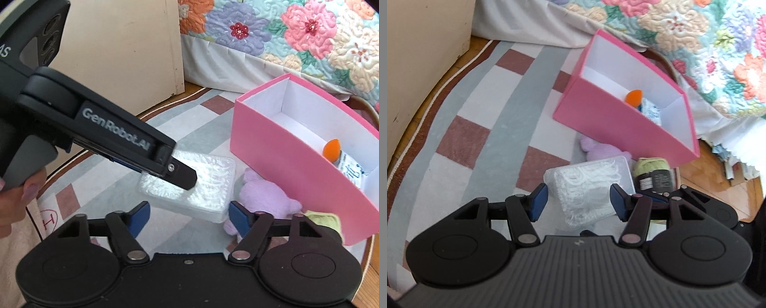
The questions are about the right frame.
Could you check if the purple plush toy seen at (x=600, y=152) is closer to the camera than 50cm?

Yes.

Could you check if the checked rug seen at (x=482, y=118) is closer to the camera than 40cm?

Yes.

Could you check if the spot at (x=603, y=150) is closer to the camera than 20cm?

No.

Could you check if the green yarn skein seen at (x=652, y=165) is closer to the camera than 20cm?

No.

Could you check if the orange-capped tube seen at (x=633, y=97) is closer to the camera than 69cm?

Yes.

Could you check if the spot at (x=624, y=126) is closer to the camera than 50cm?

Yes.

